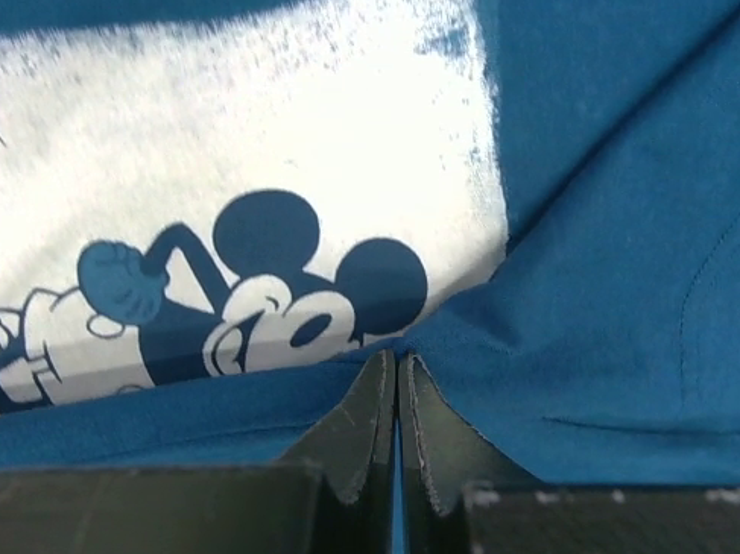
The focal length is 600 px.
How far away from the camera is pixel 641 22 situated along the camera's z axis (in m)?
0.151

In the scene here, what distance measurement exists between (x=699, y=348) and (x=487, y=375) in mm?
75

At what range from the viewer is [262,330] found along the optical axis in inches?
6.56

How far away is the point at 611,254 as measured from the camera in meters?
0.172

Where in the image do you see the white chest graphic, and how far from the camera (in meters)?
[207, 137], 0.146 meters

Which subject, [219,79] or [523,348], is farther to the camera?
[523,348]

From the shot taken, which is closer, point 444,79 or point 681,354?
point 444,79

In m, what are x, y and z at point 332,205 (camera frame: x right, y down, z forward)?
(-0.010, -0.018, 0.157)

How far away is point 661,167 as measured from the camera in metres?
0.166

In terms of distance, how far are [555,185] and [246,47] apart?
0.288 feet

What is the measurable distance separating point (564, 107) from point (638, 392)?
0.094 m

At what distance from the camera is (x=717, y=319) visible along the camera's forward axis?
18.7 cm

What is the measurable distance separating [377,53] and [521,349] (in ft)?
0.298

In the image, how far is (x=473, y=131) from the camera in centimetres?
15.5

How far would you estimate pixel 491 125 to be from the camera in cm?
15.5

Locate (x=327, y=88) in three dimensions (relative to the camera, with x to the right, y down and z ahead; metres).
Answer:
(-0.010, -0.045, 0.146)

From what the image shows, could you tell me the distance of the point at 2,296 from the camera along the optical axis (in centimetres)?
15.3

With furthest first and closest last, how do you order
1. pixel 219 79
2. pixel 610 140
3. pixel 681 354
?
pixel 681 354 → pixel 610 140 → pixel 219 79
